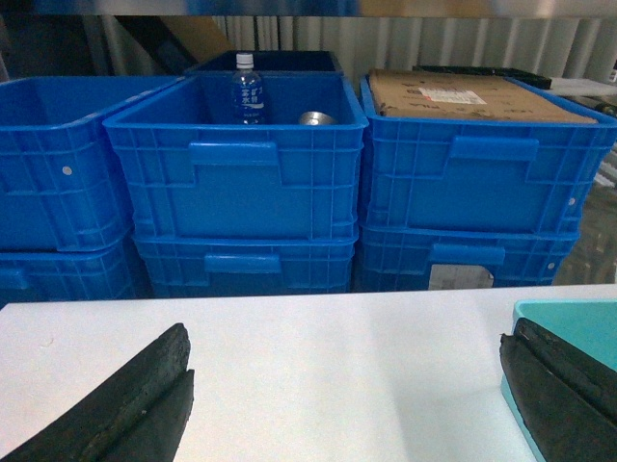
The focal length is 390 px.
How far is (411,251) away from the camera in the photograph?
0.580 m

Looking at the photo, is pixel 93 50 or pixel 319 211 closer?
pixel 319 211

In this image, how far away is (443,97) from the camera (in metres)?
0.644

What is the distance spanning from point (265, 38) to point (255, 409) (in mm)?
1736

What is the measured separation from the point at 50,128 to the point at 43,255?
17.3 cm

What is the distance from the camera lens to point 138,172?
47.9cm

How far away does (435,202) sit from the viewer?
54.2cm

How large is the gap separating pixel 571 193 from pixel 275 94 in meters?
0.570

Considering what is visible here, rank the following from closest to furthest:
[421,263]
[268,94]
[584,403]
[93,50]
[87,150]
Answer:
[584,403]
[87,150]
[421,263]
[268,94]
[93,50]

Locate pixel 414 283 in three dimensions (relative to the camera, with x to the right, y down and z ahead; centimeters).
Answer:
(15.2, 6.7, 61.3)

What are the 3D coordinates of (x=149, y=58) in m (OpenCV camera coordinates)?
(-0.546, -0.601, 1.273)

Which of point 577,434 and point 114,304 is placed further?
point 114,304

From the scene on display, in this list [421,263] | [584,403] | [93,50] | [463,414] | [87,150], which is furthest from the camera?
[93,50]

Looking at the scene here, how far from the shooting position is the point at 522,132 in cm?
48.0

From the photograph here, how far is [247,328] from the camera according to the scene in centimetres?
46.1

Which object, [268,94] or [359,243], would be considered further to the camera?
[268,94]

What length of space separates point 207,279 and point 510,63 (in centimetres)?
197.3

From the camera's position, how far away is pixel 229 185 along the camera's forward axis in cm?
48.8

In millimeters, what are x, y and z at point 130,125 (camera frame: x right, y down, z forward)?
(-213, -133, 446)

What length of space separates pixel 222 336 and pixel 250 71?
508 mm

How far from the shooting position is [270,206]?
0.505 metres

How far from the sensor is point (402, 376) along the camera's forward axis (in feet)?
1.311

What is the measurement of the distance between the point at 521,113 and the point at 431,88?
190mm
